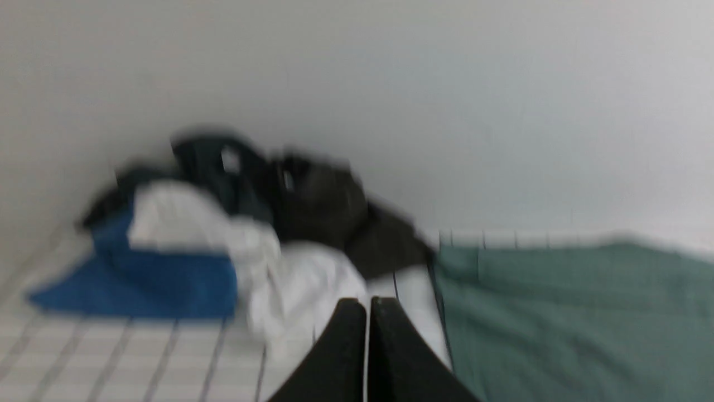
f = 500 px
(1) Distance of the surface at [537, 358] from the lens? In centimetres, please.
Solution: About 53.4cm
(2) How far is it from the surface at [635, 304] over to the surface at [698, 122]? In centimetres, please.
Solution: About 27.9cm
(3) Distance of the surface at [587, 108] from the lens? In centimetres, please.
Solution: About 68.6cm
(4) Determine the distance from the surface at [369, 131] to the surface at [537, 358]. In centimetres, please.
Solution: About 34.7cm
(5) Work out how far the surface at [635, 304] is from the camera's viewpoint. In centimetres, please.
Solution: About 64.8cm
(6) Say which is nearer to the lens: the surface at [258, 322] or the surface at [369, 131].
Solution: The surface at [258, 322]
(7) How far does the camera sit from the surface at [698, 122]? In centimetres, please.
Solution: About 70.9cm
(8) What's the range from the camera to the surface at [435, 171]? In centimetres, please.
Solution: About 72.5cm
